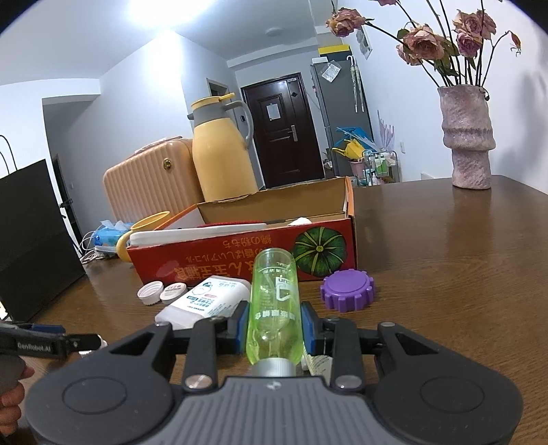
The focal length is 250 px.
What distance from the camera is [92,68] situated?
2.06m

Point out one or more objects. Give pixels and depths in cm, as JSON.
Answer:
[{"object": "box", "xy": [240, 253], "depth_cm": 29.4}, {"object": "green bottle", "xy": [274, 308], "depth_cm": 12.4}]

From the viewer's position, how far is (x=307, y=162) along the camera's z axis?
456.6 centimetres

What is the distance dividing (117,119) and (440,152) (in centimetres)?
358.5

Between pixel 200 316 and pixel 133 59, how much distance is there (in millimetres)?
3678

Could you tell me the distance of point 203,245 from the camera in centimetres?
30.0

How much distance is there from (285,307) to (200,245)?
0.20 metres

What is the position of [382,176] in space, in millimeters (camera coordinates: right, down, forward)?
(838, -553, 1816)

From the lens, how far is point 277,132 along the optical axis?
4459mm

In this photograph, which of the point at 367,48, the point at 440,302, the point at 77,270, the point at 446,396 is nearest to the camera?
the point at 446,396

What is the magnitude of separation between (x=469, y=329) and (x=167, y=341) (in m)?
0.22

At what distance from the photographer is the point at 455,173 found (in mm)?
474

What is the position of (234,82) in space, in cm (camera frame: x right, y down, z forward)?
(-77.4, -311.1, 405.5)

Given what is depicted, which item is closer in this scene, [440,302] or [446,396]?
[446,396]

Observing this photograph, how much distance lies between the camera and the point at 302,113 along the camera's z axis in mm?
4210

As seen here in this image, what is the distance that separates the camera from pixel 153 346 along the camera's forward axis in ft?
0.23

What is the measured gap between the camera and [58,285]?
0.45m

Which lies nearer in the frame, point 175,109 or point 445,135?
point 445,135
